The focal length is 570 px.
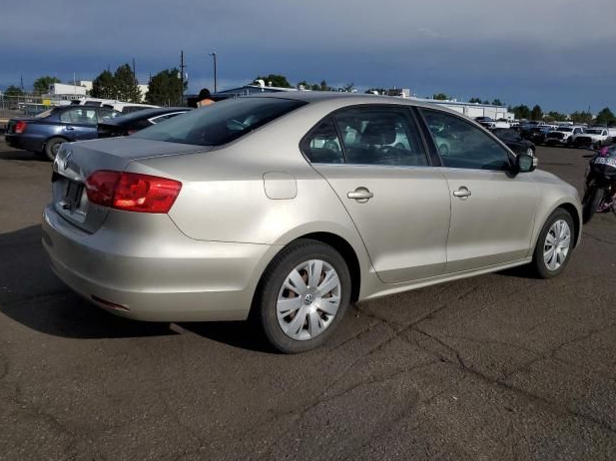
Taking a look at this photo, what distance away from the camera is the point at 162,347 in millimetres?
3605

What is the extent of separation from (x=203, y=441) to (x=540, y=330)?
2.69 m

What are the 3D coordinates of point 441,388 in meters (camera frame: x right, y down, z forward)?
(0.76, 0.90, 3.25)

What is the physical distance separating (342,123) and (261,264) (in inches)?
46.9

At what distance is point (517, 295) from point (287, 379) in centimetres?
260

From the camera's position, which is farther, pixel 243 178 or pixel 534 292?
pixel 534 292

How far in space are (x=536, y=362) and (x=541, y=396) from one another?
0.46m

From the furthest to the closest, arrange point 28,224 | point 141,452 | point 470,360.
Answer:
point 28,224
point 470,360
point 141,452

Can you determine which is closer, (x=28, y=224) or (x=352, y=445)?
(x=352, y=445)

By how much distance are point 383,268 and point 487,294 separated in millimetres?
1527

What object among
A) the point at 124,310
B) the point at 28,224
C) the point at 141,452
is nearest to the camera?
the point at 141,452

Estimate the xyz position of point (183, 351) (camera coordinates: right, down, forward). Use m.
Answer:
(-0.78, 0.76, 3.56)

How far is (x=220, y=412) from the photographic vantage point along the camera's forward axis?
290 centimetres

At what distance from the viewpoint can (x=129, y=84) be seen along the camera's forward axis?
79.5 metres

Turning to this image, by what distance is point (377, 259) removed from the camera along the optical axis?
12.6 feet

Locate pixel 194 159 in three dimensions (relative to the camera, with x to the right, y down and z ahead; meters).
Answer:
(-0.63, -0.40, 3.15)

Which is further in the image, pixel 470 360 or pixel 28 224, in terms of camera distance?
pixel 28 224

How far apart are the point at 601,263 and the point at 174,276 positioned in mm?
5089

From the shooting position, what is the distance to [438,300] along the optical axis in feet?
15.5

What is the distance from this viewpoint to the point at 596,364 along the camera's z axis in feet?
12.0

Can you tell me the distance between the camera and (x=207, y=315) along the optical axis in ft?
10.6

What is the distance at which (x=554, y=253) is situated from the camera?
17.7ft

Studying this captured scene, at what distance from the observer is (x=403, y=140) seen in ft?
13.6
